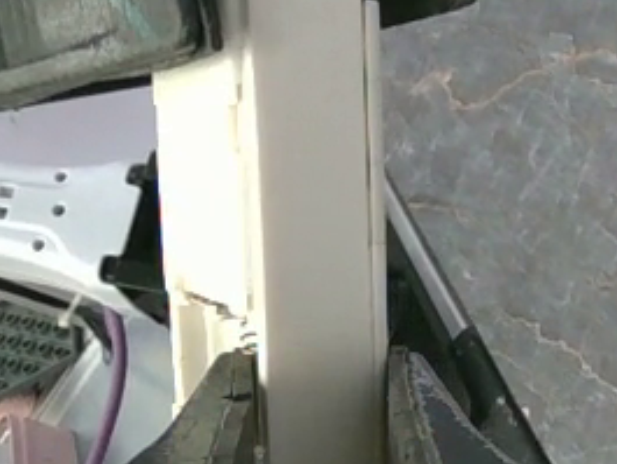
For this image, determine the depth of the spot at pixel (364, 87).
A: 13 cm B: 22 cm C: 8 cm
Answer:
A
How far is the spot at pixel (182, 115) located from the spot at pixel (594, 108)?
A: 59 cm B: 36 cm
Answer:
B
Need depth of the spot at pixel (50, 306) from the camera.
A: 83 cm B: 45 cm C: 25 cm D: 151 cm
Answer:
A
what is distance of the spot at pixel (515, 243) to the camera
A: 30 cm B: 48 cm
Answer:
B
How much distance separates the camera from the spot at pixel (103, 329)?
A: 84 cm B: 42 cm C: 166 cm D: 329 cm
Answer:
A
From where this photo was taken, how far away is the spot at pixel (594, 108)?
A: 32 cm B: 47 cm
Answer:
B
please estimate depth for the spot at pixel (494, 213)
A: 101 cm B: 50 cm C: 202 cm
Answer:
B
